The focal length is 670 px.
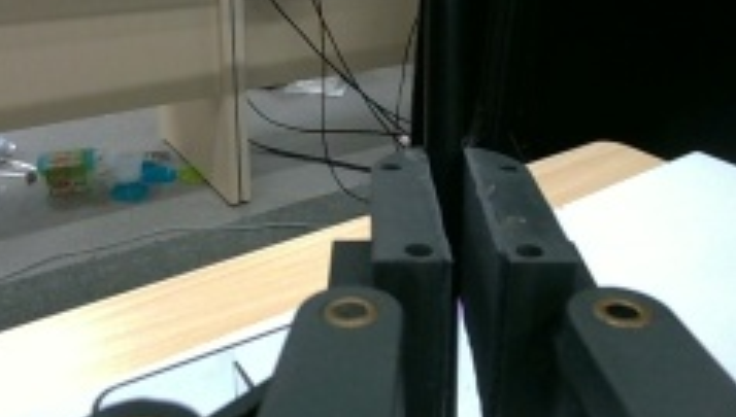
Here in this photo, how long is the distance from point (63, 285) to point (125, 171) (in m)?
0.510

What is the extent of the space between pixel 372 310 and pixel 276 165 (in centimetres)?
204.5

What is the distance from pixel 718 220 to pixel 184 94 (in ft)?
4.536

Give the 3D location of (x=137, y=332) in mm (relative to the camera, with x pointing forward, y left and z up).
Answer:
(414, 138, -74)

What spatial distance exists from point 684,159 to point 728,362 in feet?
0.923

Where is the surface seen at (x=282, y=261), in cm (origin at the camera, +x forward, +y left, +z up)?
(48.3, 6.0, -3.7)

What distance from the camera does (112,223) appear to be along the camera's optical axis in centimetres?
179.3

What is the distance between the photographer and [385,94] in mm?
1968

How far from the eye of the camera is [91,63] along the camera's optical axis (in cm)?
150.6

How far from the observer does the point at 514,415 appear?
0.084 meters

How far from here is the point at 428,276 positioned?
8.0 cm

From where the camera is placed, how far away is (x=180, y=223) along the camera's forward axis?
5.912 ft

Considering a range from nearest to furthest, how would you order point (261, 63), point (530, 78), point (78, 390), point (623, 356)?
point (623, 356)
point (78, 390)
point (530, 78)
point (261, 63)

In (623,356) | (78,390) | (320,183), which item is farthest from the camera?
(320,183)

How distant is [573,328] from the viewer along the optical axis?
0.228 feet

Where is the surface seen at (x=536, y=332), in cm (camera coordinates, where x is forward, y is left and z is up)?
(8.0, -2.0, -1.5)

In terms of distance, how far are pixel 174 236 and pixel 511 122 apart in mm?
898

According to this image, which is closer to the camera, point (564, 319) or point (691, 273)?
point (564, 319)

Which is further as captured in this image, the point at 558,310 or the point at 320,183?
the point at 320,183

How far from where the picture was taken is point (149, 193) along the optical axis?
6.366 feet

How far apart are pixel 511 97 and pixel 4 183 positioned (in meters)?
1.467

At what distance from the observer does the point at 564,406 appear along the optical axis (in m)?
0.076

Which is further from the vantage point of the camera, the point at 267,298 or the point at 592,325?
the point at 267,298
